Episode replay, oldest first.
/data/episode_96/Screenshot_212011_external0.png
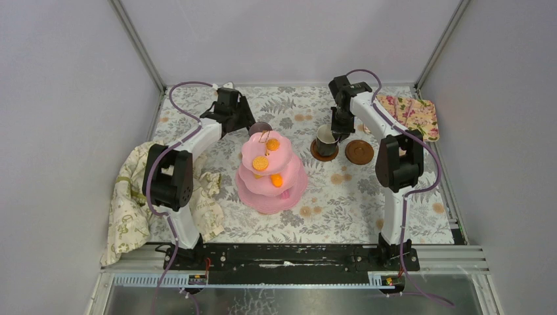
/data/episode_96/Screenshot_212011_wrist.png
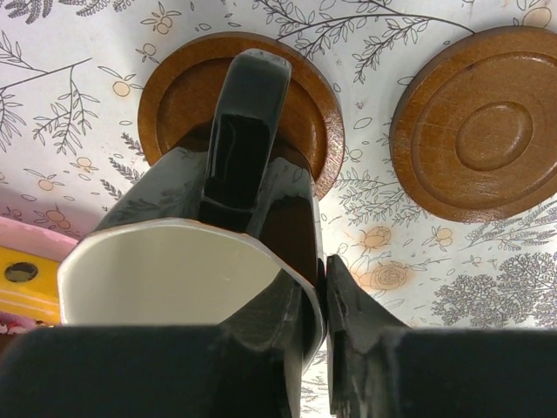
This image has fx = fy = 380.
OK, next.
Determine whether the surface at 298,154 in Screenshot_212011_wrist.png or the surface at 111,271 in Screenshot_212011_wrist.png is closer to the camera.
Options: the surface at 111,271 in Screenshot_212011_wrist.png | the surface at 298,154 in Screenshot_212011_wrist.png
the surface at 111,271 in Screenshot_212011_wrist.png

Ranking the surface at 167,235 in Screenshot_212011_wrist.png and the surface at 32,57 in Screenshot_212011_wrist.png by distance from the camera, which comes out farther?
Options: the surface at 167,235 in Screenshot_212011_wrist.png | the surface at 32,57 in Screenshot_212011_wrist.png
the surface at 32,57 in Screenshot_212011_wrist.png

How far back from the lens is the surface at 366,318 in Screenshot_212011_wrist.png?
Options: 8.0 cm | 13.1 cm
8.0 cm

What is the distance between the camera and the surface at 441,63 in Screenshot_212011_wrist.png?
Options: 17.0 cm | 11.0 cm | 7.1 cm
17.0 cm

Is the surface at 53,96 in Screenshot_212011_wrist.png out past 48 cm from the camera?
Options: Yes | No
No

